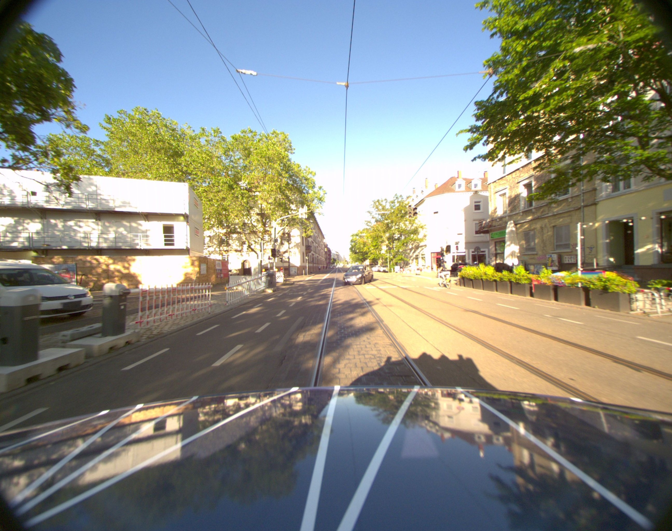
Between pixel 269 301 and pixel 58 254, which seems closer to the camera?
pixel 269 301

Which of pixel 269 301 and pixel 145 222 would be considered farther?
pixel 145 222

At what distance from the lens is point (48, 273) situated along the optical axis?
7.80m

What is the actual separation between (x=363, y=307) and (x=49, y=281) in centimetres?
1029

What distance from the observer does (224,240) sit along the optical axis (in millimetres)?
41600

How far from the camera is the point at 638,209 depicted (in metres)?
11.5

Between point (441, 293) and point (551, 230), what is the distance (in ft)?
34.8

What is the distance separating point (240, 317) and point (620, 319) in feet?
37.6

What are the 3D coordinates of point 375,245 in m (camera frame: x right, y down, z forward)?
(9.16, -5.50, 57.54)

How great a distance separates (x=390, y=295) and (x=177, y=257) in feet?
58.9

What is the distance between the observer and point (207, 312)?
8683 mm

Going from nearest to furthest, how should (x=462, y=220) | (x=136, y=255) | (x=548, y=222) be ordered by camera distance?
(x=548, y=222) → (x=136, y=255) → (x=462, y=220)

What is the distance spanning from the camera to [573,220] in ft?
47.8

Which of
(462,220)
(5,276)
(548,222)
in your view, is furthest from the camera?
(462,220)

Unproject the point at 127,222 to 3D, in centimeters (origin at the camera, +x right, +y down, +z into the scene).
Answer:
(-1655, -362, 1864)

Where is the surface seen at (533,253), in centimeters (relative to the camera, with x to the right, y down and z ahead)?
(1459, -110, 1751)

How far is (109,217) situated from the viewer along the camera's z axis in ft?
59.9

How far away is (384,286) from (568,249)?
466 inches

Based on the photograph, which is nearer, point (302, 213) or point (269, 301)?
point (269, 301)

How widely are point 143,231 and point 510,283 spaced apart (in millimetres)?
25307

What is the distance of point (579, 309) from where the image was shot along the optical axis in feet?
25.5

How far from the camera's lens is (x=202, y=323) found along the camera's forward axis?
7866 millimetres

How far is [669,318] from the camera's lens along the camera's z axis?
6.13m
